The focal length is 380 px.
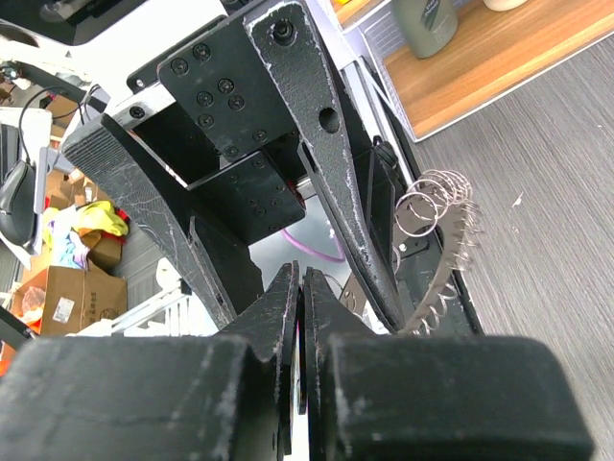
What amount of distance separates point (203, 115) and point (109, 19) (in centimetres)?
4.7

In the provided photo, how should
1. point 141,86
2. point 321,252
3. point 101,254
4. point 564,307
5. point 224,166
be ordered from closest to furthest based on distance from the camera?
point 141,86
point 224,166
point 564,307
point 321,252
point 101,254

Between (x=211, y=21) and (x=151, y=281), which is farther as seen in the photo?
(x=151, y=281)

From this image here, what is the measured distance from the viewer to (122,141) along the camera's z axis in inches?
5.45

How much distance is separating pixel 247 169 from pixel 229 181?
11 mm

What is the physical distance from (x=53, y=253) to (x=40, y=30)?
2.76m

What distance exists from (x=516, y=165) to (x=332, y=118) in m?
0.45

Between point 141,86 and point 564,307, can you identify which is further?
point 564,307

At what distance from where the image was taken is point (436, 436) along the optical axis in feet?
0.10

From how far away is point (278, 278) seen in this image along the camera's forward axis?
12.8 cm

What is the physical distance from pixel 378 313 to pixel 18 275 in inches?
146.66

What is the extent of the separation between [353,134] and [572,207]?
0.41 metres

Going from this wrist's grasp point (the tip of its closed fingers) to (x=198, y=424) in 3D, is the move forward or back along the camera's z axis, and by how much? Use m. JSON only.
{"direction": "back", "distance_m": 0.115}

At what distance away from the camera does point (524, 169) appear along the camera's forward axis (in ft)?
1.59

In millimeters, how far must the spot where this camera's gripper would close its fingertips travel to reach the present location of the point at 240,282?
32

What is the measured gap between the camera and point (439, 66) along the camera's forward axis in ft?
1.94

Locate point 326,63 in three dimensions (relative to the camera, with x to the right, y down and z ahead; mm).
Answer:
(6, -57, 128)

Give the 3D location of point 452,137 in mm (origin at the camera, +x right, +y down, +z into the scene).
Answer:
(214, -137, 557)

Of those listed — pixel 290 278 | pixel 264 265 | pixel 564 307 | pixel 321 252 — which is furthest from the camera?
pixel 264 265

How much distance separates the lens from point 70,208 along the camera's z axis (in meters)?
2.47

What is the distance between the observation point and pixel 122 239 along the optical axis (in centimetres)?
257.5

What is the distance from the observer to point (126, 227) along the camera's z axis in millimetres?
2566

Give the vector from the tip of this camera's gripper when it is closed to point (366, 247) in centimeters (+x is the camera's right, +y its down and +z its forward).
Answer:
(2.4, -1.2, -1.4)

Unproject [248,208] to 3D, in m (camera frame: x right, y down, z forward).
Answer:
(-0.030, -0.011, 0.187)

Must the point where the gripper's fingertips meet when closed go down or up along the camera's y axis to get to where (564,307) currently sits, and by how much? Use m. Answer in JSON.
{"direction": "down", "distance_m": 0.069}

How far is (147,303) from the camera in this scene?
82.1 centimetres

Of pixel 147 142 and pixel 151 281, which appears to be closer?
pixel 147 142
